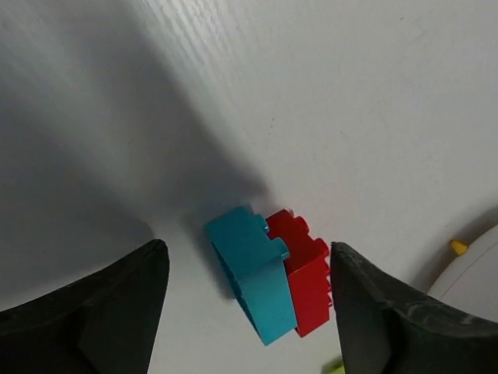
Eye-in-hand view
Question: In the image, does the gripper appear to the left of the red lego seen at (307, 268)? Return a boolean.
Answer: True

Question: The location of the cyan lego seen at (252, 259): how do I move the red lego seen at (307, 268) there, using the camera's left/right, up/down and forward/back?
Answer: Left by 23 millimetres, up by 6 millimetres, back by 12 millimetres

